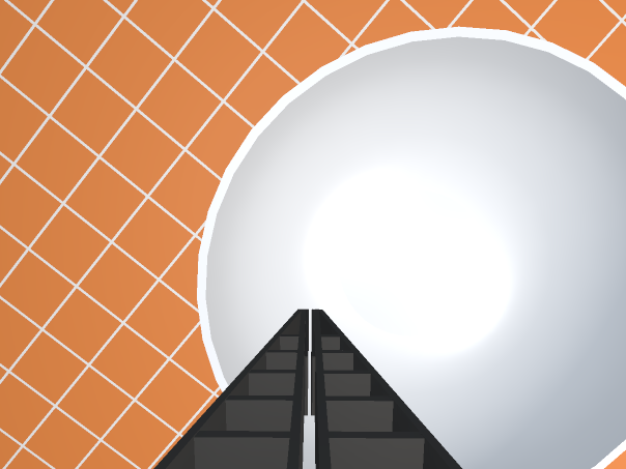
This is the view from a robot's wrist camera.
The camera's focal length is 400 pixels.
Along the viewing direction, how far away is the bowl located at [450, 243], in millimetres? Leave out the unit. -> 184
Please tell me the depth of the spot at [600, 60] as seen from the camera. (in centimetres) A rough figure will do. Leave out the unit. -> 18
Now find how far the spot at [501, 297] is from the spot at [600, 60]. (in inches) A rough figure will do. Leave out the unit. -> 4
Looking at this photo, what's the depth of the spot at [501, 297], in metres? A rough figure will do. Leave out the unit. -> 0.19
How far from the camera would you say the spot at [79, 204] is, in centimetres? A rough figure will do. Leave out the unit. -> 19
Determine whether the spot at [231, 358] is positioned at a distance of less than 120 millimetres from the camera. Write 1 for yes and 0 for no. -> 0
